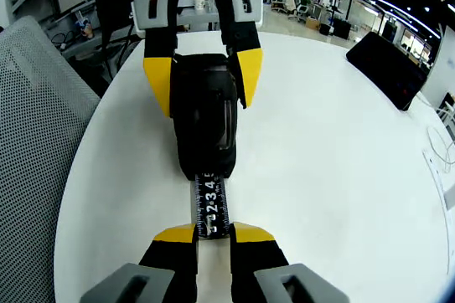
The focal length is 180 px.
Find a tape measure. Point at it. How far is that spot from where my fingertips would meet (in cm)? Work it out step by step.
Where the fingertips would meet: at (214, 222), depth ≈ 12.5 cm
Tape measure: at (210, 194), depth ≈ 13.2 cm
Ahead = object depth - fingertip depth = 13.2 - 12.5 = 0.7 cm
Right of the fingertips ≈ -0.3 cm
Down from the fingertips ≈ -2.1 cm
Straight-line distance = √(ahead² + right² + down²) = √(0.7² + (-0.3)² + (-2.1)²) = 2.2 cm
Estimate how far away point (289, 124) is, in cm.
19.0
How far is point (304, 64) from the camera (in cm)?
29.5
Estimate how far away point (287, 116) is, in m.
0.198
